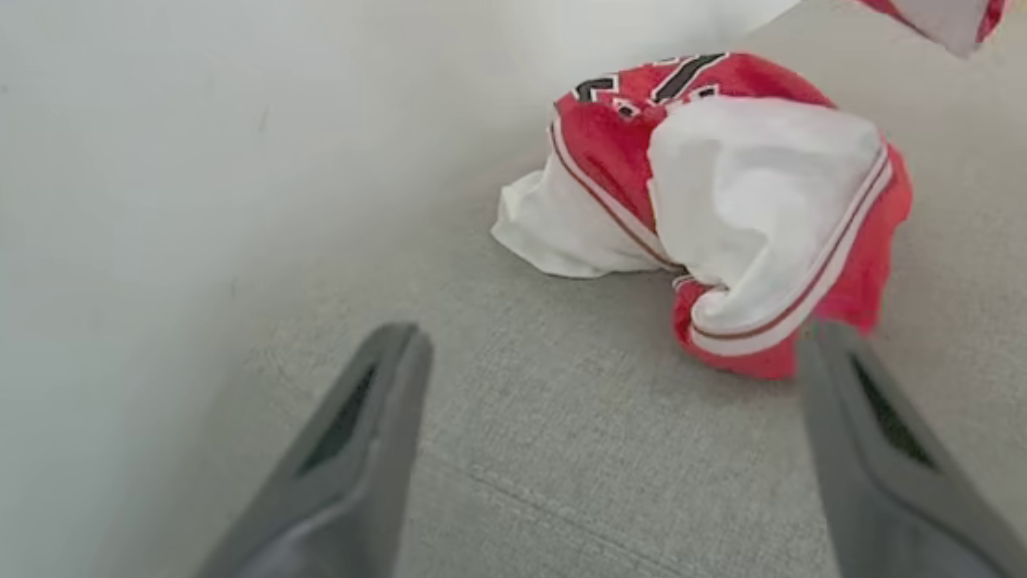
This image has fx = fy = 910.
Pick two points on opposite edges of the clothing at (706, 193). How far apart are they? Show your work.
Physical span: about 16.1 cm
Edges: (554, 109), (881, 290)
Span in the image = sqrt((881 - 554)^2 + (290 - 109)^2) = 374 px
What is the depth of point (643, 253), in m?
0.416
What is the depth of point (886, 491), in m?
0.079
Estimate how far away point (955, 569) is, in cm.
7.0
